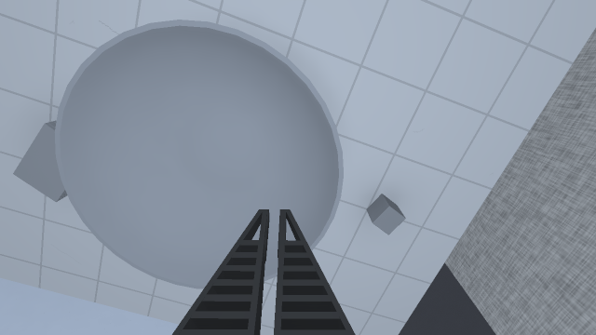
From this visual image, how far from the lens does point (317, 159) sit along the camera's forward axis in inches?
8.65

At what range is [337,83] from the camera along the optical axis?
0.229 meters

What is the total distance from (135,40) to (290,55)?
0.103m

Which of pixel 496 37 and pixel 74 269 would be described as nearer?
pixel 496 37

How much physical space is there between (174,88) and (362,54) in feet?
0.471

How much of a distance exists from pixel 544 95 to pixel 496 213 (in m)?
0.444

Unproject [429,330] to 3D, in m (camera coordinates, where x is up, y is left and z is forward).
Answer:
(-0.884, -0.713, 1.585)

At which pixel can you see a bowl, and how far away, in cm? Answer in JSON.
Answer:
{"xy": [195, 148], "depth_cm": 24.3}

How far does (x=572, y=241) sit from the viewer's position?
1.452 ft

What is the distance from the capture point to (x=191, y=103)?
0.752 ft

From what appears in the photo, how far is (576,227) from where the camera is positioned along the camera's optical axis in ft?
1.452

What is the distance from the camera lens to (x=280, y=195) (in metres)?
0.248

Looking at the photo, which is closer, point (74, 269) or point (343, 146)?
point (343, 146)

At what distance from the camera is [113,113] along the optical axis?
20.7 centimetres

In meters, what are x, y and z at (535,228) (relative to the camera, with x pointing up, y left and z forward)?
(-0.105, -0.409, 0.505)

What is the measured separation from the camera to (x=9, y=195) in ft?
0.866

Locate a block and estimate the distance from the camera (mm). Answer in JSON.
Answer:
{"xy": [385, 214], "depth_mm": 241}

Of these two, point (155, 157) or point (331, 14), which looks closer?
point (331, 14)

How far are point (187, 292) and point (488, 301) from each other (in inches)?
21.36
